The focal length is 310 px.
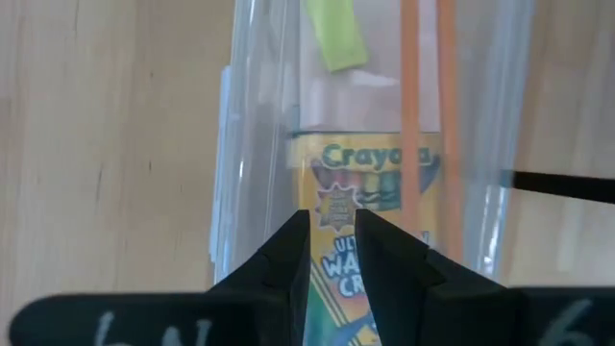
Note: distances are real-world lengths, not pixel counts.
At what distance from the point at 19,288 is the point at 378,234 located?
0.191 m

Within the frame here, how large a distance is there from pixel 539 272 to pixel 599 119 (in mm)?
107

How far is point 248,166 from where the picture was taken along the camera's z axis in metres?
0.168

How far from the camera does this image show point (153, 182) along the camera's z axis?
0.167m

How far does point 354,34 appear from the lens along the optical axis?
0.526ft

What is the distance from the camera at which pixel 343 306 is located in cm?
13.9

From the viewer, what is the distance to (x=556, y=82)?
19.4cm

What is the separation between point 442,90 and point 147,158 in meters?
0.166

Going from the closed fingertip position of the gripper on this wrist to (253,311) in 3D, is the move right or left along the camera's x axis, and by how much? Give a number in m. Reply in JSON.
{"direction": "left", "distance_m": 0.018}

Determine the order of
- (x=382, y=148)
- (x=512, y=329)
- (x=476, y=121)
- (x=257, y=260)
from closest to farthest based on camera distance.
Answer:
(x=512, y=329), (x=257, y=260), (x=382, y=148), (x=476, y=121)

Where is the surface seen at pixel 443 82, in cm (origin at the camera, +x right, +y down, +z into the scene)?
(7.8, -5.1, 17.4)

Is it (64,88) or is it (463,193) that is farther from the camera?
(463,193)

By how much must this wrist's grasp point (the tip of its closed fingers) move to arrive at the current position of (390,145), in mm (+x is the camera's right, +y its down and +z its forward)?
(33, -32, 48)

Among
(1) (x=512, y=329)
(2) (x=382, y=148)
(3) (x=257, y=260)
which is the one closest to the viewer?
(1) (x=512, y=329)

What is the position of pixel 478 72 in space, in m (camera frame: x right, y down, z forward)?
(0.104, -0.060, 0.185)

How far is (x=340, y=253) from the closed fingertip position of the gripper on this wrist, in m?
0.037

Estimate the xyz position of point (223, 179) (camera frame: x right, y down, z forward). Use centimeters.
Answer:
(-4.5, 0.4, 17.1)

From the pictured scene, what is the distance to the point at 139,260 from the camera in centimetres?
16.8

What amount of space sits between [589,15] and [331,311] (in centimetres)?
23.7

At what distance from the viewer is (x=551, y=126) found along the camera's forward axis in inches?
7.75

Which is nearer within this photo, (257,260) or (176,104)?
(257,260)

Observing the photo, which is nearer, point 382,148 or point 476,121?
point 382,148

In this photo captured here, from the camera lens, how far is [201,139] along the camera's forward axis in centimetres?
16.9

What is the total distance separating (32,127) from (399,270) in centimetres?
18.8

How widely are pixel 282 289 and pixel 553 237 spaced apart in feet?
0.732

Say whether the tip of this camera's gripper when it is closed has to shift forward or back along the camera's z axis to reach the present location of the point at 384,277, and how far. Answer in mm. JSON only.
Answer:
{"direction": "back", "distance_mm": 32}

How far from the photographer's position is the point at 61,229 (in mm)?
162
